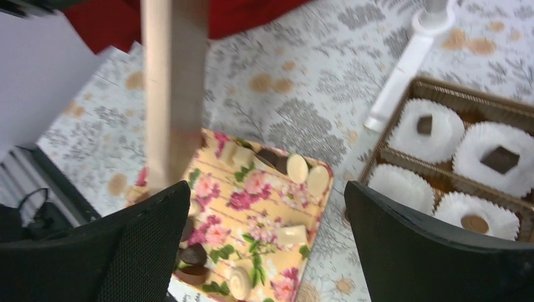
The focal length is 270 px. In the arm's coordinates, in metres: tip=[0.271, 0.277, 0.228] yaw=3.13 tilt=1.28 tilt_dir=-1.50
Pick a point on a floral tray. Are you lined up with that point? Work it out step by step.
Floral tray: at (249, 210)
Spot straight below the gripper: (320, 232)
Gap right in the image ≈ -0.095 m
Gap up in the image ≈ 0.033 m
Image right, in the arm's axes = (cos(yaw), sin(yaw)) = (cos(3.13), sin(3.13)) = (-1.000, 0.012)
Image up, in the arm's axes = (-sin(yaw), cos(yaw)) = (-0.012, -1.000)
Move = gap right × image right + gap up × image up = -0.095 × (-1.000, 0.012) + 0.033 × (-0.012, -1.000) = (0.095, -0.034) m
Target = tip + move = (0.271, 0.277) + (0.095, -0.034) = (0.366, 0.243) m
Length of the move = √(0.095² + (-0.034)²) = 0.101 m
Lined up (within 0.02 m)? 0.101 ≥ 0.02, so no
